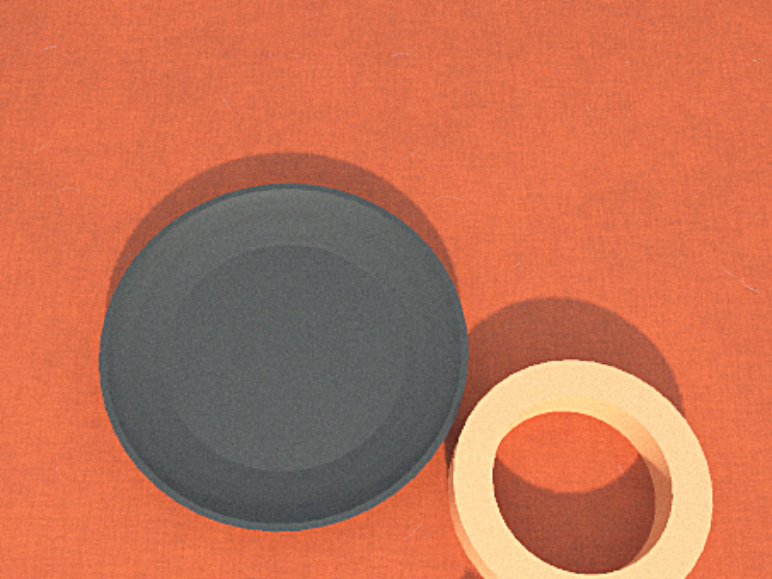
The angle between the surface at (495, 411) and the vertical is 90°.
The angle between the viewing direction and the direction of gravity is 24°.
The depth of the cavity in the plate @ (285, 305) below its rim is 11 mm.
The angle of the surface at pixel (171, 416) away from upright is 73°.
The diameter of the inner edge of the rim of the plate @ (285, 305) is 163 mm.
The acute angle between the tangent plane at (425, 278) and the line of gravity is 63°.
